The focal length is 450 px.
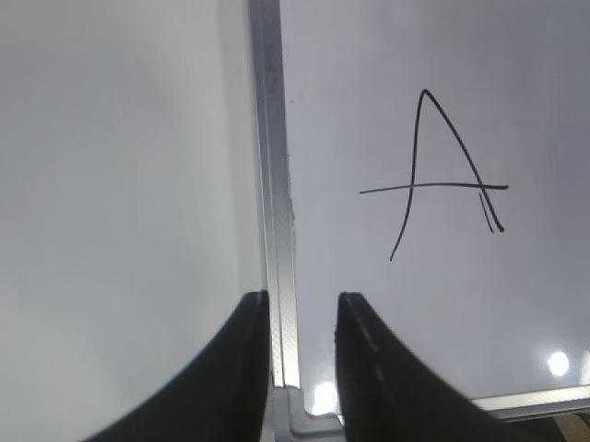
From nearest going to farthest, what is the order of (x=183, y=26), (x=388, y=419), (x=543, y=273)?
(x=388, y=419)
(x=183, y=26)
(x=543, y=273)

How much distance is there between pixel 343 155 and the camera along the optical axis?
0.274 m

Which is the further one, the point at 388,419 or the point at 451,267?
the point at 451,267

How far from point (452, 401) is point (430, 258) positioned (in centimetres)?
23.2

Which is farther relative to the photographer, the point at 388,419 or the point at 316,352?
the point at 316,352

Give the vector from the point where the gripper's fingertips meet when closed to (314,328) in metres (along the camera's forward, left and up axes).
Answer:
(0.175, -0.011, -0.048)

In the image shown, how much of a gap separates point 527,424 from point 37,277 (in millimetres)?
342

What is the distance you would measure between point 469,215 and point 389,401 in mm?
242

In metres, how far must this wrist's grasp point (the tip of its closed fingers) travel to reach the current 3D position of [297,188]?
0.160

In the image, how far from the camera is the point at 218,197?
0.891ft

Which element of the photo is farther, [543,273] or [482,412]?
[543,273]

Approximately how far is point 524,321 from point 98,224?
28.2cm

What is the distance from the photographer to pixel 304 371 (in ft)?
0.985

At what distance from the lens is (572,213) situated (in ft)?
0.979

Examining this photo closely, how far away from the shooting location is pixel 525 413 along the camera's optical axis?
32.5cm

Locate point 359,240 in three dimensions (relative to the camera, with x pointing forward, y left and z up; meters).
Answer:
(0.286, -0.040, -0.022)

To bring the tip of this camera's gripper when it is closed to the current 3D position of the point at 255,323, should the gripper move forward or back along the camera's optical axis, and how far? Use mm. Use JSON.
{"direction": "back", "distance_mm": 23}

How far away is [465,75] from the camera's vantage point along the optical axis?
0.892 ft

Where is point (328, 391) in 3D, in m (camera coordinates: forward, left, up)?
(0.305, -0.022, -0.124)

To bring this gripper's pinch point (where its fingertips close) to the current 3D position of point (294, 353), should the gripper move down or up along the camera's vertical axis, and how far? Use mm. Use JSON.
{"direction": "down", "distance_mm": 64}

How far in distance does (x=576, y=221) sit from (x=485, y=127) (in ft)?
0.300

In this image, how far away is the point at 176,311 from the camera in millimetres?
283

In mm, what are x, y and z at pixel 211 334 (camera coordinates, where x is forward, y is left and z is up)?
(290, 53, -82)

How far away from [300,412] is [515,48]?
0.267 m

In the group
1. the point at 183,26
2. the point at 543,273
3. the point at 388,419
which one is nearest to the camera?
the point at 388,419

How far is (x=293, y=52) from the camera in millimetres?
259

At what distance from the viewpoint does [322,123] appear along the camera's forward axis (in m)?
0.269
